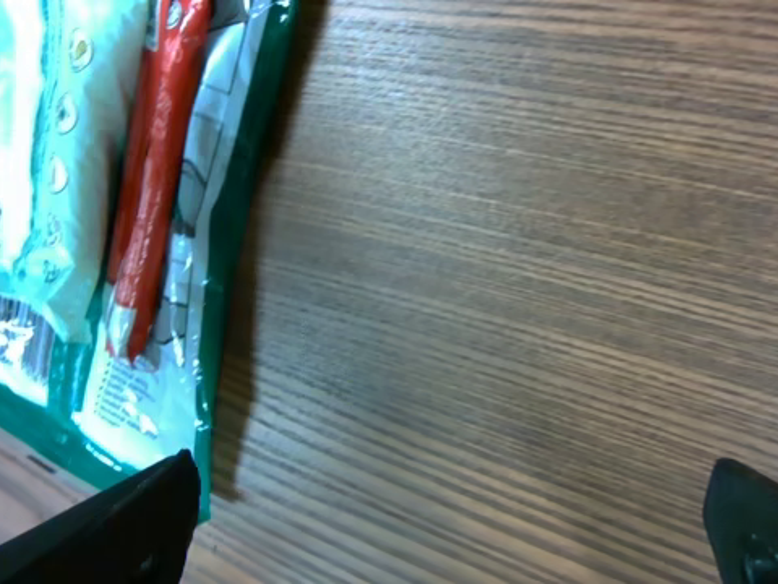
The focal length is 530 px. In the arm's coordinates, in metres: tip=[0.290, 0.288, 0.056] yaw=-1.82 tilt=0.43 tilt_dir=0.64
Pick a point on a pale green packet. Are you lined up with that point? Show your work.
Pale green packet: at (106, 416)
Spot straight below the gripper: (528, 374)
Gap right in the image ≈ -0.170 m
Gap up in the image ≈ -0.035 m
Image right, in the arm's axes = (cos(yaw), sin(yaw)) = (cos(-1.82), sin(-1.82)) = (-0.247, -0.969)
Image up, in the arm's axes = (-sin(yaw), cos(yaw)) = (0.969, -0.247)
Move = gap right × image right + gap up × image up = -0.170 × (-0.247, -0.969) + (-0.035) × (0.969, -0.247) = (0.008, 0.173) m
New position = tip + move = (0.290, 0.288) + (0.008, 0.173) = (0.298, 0.461) m
Length of the move = √(0.008² + 0.173²) = 0.173 m
Lined up (within 0.02 m)? 0.173 ≥ 0.02, so no
